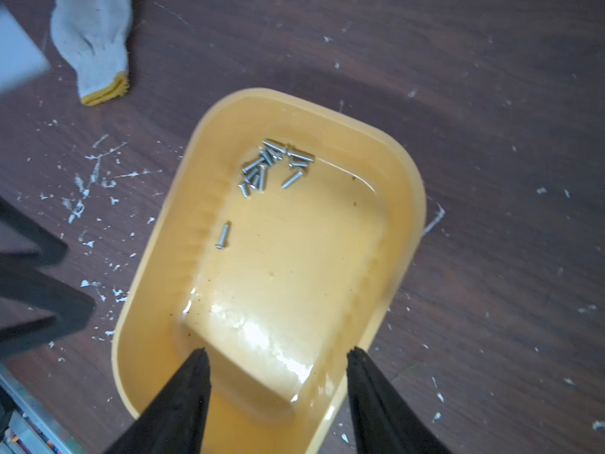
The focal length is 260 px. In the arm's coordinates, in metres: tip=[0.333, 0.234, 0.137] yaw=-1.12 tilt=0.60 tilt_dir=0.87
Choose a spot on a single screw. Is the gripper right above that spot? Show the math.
Single screw: at (224, 235)
Where the gripper would land: (315, 298)
Gap right in the image ≈ -0.087 m
Gap up in the image ≈ 0.051 m
Image right, in the arm's axes = (cos(yaw), sin(yaw)) = (cos(-1.12), sin(-1.12)) = (0.436, -0.900)
Image up, in the arm's axes = (-sin(yaw), cos(yaw)) = (0.900, 0.436)
Move = gap right × image right + gap up × image up = -0.087 × (0.436, -0.900) + 0.051 × (0.900, 0.436) = (0.008, 0.101) m
New position = tip + move = (0.333, 0.234) + (0.008, 0.101) = (0.341, 0.335) m
Length of the move = √(0.008² + 0.101²) = 0.101 m
Lined up (within 0.02 m)? 0.101 ≥ 0.02, so no
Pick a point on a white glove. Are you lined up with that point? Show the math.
White glove: at (95, 51)
Where the gripper would land: (315, 298)
Gap right in the image ≈ -0.243 m
Gap up in the image ≈ 0.246 m
Image right, in the arm's axes = (cos(yaw), sin(yaw)) = (cos(-1.12), sin(-1.12)) = (0.436, -0.900)
Image up, in the arm's axes = (-sin(yaw), cos(yaw)) = (0.900, 0.436)
Move = gap right × image right + gap up × image up = -0.243 × (0.436, -0.900) + 0.246 × (0.900, 0.436) = (0.115, 0.326) m
New position = tip + move = (0.333, 0.234) + (0.115, 0.326) = (0.448, 0.560) m
Length of the move = √(0.115² + 0.326²) = 0.346 m
Lined up (within 0.02 m)? 0.346 ≥ 0.02, so no
